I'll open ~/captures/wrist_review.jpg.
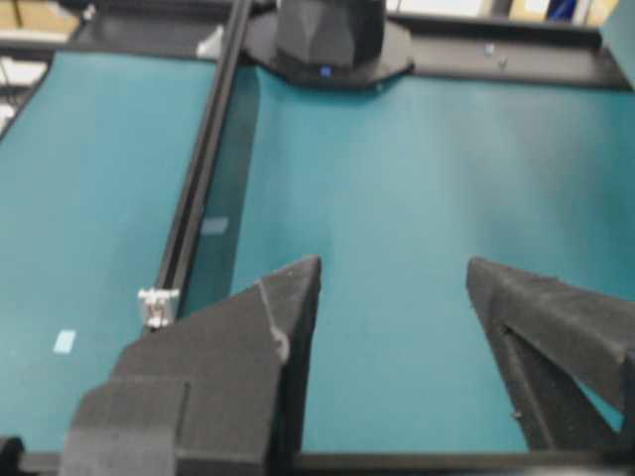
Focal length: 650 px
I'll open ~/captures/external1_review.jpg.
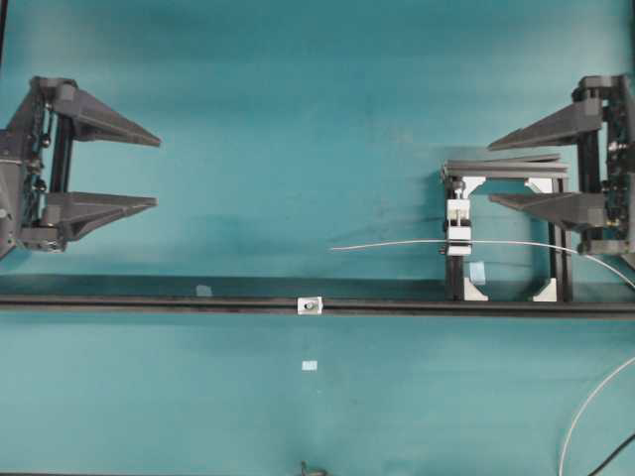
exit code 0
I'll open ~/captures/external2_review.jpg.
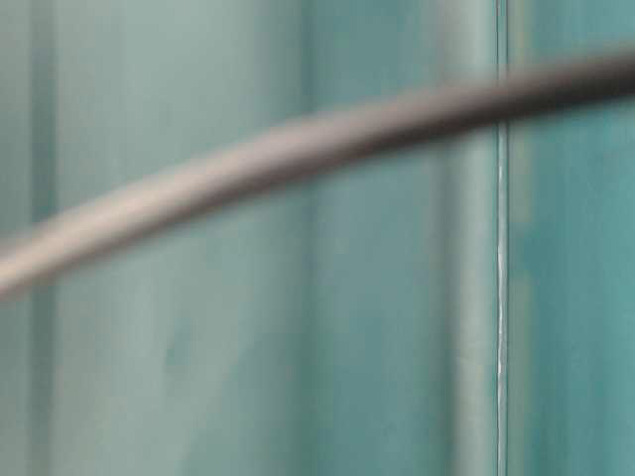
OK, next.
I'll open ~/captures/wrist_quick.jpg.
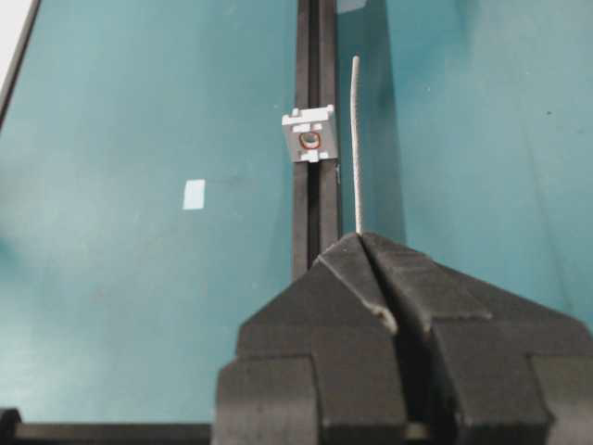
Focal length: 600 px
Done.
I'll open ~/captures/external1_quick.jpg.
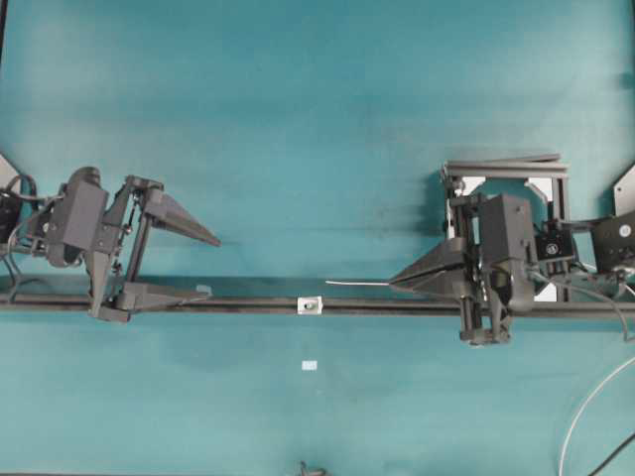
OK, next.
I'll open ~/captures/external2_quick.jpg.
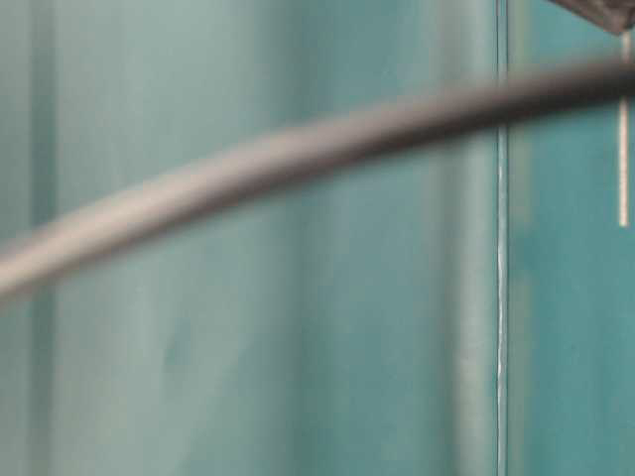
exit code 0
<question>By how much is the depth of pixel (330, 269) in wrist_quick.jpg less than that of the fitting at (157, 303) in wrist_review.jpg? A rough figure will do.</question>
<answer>11 inches.</answer>
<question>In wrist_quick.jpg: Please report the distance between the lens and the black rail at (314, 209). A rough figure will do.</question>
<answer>10 inches.</answer>
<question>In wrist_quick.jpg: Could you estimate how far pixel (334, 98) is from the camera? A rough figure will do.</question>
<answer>11 inches.</answer>
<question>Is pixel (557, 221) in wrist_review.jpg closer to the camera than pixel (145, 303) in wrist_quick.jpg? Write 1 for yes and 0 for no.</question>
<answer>0</answer>
